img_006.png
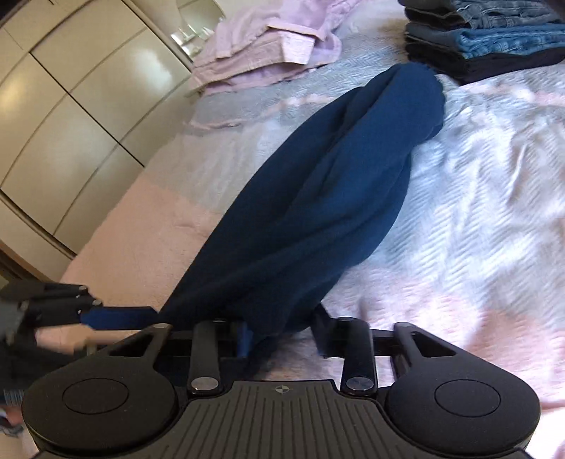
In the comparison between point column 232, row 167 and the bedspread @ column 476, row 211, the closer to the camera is the bedspread @ column 476, row 211.
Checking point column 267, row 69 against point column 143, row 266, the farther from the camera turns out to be point column 267, row 69.
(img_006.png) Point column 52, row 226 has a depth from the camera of 1.28 metres.
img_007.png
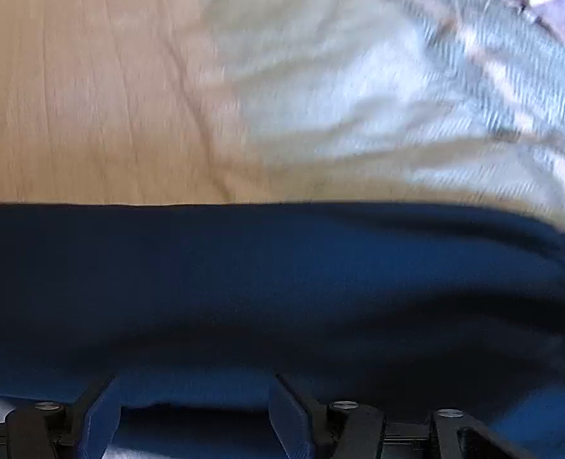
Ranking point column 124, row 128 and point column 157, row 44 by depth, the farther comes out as point column 157, row 44.
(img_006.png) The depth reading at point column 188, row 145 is 0.78 metres.
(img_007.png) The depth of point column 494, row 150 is 0.40 metres.
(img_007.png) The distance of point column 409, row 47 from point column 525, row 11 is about 0.20 metres.
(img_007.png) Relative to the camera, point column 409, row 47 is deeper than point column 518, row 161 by 0.07 metres.
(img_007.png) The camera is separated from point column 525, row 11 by 0.50 metres.
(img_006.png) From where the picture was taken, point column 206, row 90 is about 0.91 metres away.
